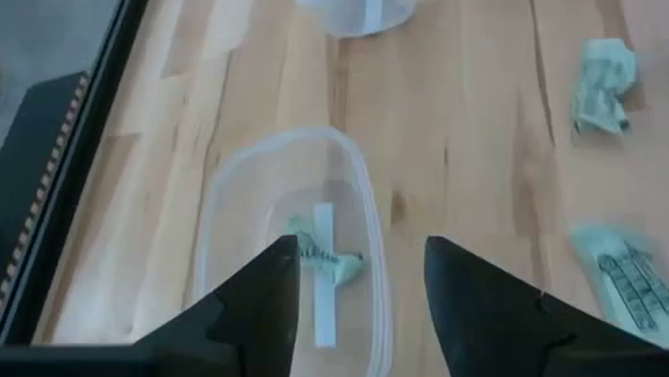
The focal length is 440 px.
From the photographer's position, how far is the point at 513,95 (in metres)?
0.25

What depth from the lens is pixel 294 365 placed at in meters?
0.24

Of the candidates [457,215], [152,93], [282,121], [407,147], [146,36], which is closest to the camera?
[457,215]

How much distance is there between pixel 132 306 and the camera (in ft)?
0.98

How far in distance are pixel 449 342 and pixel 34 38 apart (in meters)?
2.95

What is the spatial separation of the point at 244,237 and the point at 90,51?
7.265 ft

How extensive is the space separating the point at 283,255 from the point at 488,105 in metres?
0.20

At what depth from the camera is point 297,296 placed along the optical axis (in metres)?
0.10

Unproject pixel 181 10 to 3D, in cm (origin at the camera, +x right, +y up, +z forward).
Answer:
(-14.9, 17.3, 41.8)

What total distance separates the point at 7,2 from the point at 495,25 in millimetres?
3431

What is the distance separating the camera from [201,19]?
0.40 meters

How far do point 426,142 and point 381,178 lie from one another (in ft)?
0.11

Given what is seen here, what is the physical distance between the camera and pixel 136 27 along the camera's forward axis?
0.43 meters

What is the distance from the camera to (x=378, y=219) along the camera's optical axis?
0.25 metres

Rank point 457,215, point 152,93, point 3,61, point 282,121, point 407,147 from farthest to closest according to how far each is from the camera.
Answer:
point 3,61 → point 152,93 → point 282,121 → point 407,147 → point 457,215

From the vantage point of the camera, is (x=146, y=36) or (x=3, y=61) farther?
(x=3, y=61)

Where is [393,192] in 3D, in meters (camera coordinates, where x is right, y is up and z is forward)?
(0.034, -0.002, 0.257)

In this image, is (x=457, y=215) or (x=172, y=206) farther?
(x=172, y=206)

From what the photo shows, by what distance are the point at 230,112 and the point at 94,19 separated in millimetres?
2312

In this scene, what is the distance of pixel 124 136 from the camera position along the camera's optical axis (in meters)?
0.38

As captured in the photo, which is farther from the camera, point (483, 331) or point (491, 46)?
point (491, 46)

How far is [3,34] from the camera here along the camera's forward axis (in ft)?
8.27

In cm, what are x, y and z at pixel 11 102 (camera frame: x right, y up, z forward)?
(-164.9, 43.7, 217.4)
